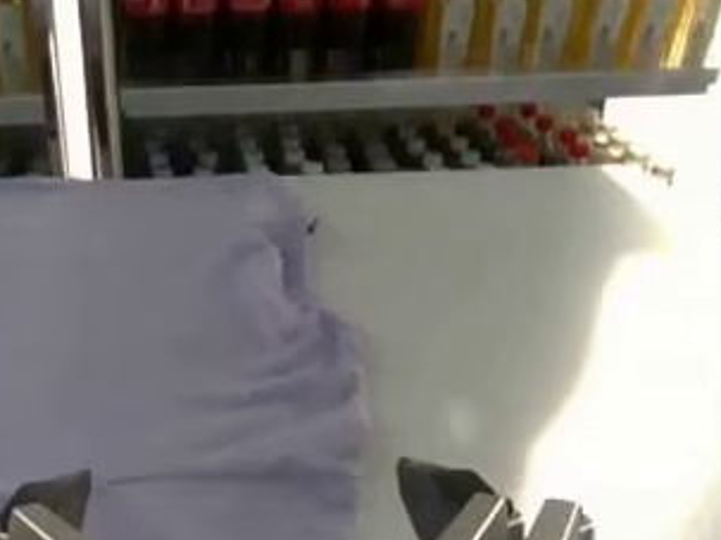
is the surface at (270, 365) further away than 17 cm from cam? Yes.
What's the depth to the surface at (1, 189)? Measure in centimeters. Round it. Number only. 58
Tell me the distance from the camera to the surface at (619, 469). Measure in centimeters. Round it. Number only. 37
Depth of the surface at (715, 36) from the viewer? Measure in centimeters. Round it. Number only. 126
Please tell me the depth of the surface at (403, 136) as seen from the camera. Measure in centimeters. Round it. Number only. 140
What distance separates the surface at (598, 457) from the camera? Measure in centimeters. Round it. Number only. 37
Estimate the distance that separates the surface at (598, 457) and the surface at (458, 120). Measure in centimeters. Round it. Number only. 114
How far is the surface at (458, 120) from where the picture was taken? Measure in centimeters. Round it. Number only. 146
